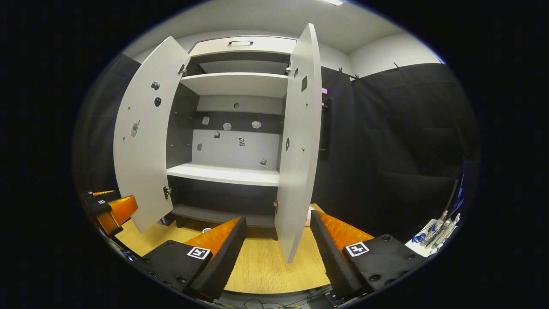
The estimated depth of the surface at 338,173 from the camera is 1.058 m.
The camera sees the surface at 165,210 at a depth of 0.383 m.
Relative to the camera, the surface at 246,141 is deeper than the surface at 351,243 by 0.692 m.
For the surface at 370,125 versus the surface at 239,88, closer to the camera is the surface at 239,88.
The scene depth at the surface at 268,218 is 0.575 m.
